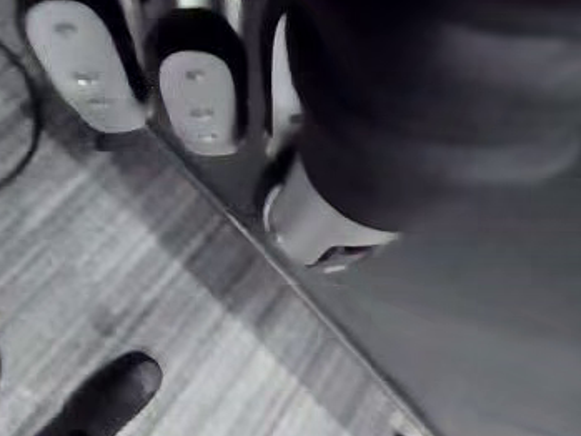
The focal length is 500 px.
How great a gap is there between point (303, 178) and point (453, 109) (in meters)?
0.031

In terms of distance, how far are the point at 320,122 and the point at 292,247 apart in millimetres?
38

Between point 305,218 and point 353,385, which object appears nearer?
point 305,218

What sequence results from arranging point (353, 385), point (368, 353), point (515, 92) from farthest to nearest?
point (353, 385) > point (368, 353) > point (515, 92)

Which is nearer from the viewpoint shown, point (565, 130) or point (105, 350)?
point (565, 130)

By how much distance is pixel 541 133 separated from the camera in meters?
0.066

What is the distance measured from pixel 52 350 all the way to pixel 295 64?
0.600 metres

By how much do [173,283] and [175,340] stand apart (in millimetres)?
71

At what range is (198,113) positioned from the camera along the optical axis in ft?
0.329

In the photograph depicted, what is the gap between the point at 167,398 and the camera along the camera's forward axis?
2.156 ft

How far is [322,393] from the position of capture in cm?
78.0

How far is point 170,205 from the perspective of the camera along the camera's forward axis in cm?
64.8

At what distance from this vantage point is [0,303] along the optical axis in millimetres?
555

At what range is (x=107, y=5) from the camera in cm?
8.4

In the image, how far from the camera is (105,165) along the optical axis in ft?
1.982

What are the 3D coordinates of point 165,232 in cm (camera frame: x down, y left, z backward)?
(1.8, 15.8, -64.7)

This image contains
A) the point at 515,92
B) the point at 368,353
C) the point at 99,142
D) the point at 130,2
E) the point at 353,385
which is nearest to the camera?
the point at 515,92

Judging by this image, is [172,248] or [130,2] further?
[172,248]

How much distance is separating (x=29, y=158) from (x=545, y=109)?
0.599m

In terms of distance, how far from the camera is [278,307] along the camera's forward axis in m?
0.738

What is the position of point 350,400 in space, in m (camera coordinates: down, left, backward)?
(0.277, -0.093, -0.809)

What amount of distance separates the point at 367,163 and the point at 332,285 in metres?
0.356

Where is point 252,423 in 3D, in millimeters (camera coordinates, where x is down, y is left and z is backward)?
(278, 51, -720)
